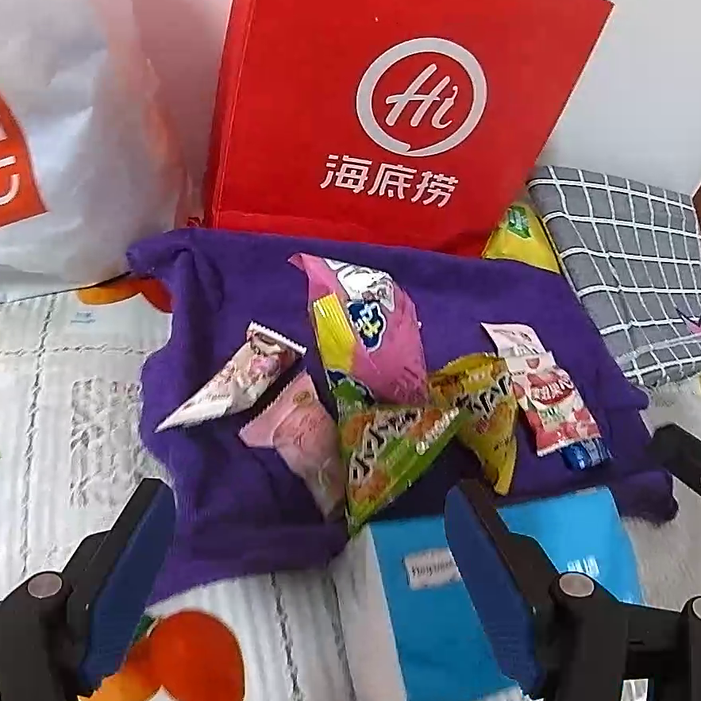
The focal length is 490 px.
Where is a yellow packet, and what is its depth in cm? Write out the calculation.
Position in the image: (486, 422)
Edge pixels: (459, 440), (517, 402)
Apparent size = sqrt((517 - 459)**2 + (440 - 402)**2) = 69 px
Physical size ~ 4.0 cm
Depth = focal length * physical size / apparent size = 490 * 4.0 / 69 = 28.4 cm
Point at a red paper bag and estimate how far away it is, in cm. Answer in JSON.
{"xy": [398, 73], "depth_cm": 24.1}
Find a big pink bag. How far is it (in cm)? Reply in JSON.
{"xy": [371, 335], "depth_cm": 24.9}
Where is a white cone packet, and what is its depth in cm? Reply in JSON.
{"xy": [232, 387], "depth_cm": 22.2}
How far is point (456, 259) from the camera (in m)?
0.36
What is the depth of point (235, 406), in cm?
22.0
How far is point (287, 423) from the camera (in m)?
0.25
